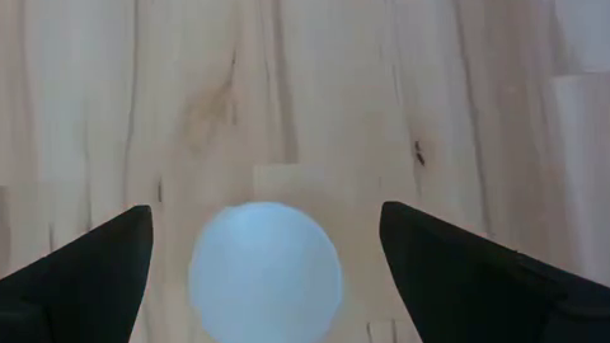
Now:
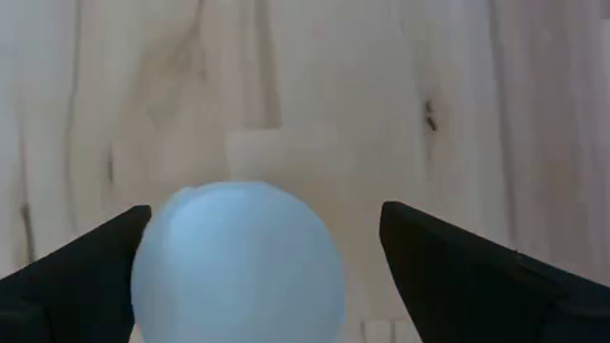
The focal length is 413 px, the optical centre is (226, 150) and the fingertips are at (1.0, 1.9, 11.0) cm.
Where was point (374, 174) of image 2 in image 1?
[374, 199]
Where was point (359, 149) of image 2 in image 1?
[362, 179]
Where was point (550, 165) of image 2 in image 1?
[519, 190]
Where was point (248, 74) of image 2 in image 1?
[271, 119]
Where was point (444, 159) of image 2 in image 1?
[431, 187]
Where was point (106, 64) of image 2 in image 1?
[157, 110]
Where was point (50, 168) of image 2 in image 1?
[110, 192]
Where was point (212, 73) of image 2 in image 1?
[243, 118]
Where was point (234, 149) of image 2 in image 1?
[260, 178]
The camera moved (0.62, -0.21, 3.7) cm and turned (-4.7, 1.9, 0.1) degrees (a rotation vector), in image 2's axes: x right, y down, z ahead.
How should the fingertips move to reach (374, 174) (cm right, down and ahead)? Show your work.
In image 1: (374, 199)
Lens distortion: small
Corrected for the turn = (374, 199) rotated by (4.7, -1.9, -0.1) degrees = (358, 164)
Disparity in x = 358 − 374 = -16 px
Pixels from centre = 358 − 226 = 132 px
Depth = (focal length × move right − pixels from centre × move ahead) ÷ disparity = (413 × 0.62 − 132 × 3.7) ÷ (-16) = (256.06 − 488.4) ÷ (-16) = -232.34 ÷ (-16) = 14.5 cm
Right of the camera = (x − centre x) × depth ÷ focal length = (374 − 226) × 14.5 ÷ 413 = 5.2 cm
Down from the camera = (y − centre y) × depth ÷ focal length = (174 − 150) × 14.5 ÷ 413 = 0.8 cm
From the fingertips = (right, down, depth) − fingertips = (5.2, 0.8, 14.5) − (1.0, 1.9, 11.0) = (4.2, -1.1, 3.5) cm
Would closing now pinch that exact spot? no
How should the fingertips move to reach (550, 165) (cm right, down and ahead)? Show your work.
In image 1: (519, 190)
Lens distortion: small
Corrected for the turn = (519, 190) rotated by (4.7, -1.9, -0.1) degrees = (498, 155)
Disparity in x = 498 − 550 = -52 px
Pixels from centre = 498 − 226 = 272 px
Depth = (focal length × move right − pixels from centre × move ahead) ÷ disparity = (413 × 0.62 − 272 × 3.7) ÷ (-52) = (256.06 − 1006.4) ÷ (-52) = -750.34 ÷ (-52) = 14.4 cm
Right of the camera ≈ 11.5 cm
Down from the camera ≈ 0.6 cm
From the fingertips = (right, down, depth) − fingertips = (11.5, 0.6, 14.4) − (1.0, 1.9, 11.0) = (10.5, -1.3, 3.4) cm
Would closing now pinch that exact spot? no
